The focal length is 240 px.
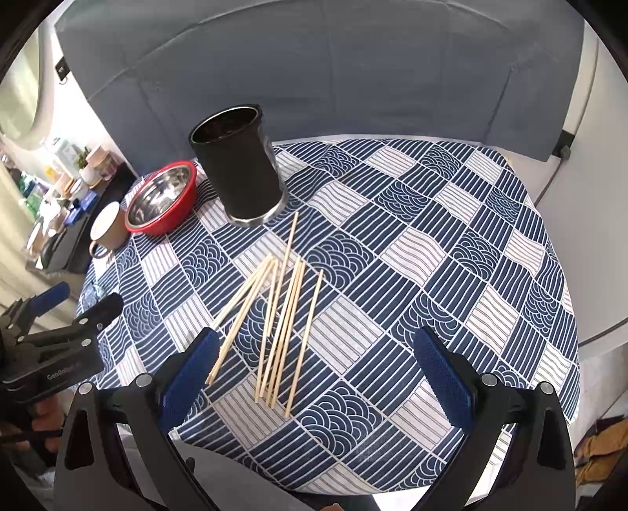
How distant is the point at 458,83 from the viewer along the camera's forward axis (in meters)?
0.30

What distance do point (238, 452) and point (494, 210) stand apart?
21.18 inches

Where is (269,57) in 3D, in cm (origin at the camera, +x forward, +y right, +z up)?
(30.9, -7.8, 36.0)

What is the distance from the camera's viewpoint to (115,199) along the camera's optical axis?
0.49m

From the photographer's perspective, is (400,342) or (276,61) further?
(276,61)

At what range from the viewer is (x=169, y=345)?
297mm

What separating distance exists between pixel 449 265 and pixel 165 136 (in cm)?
64.7

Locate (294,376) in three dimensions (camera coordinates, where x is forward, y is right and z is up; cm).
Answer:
(25.8, -2.1, -13.3)

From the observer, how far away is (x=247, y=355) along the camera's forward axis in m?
0.28

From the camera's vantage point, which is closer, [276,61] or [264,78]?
[276,61]

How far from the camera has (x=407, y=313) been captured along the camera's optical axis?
0.908 ft

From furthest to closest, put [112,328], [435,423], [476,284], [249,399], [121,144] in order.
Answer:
1. [121,144]
2. [112,328]
3. [476,284]
4. [249,399]
5. [435,423]

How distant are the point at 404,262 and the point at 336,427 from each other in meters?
0.23

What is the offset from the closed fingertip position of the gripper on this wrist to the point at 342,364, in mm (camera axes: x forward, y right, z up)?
(132, 32, -83)

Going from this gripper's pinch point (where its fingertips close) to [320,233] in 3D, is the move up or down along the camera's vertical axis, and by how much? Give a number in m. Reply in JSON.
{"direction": "up", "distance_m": 0.078}

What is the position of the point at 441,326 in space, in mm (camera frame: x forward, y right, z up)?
(265, 161, -81)

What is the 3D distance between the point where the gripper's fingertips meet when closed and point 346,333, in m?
0.16

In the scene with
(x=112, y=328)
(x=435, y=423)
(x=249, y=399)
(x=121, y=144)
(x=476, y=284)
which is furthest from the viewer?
(x=121, y=144)

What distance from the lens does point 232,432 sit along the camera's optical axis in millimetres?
231

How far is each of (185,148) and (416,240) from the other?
0.55m

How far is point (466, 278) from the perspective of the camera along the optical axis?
28.7 cm

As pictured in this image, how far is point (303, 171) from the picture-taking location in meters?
0.43

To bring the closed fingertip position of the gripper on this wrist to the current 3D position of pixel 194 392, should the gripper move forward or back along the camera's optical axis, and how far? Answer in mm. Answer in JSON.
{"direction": "back", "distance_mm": 52}

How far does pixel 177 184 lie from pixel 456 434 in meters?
0.62

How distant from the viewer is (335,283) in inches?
12.36

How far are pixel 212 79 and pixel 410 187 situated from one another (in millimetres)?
428

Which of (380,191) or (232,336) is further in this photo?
(380,191)
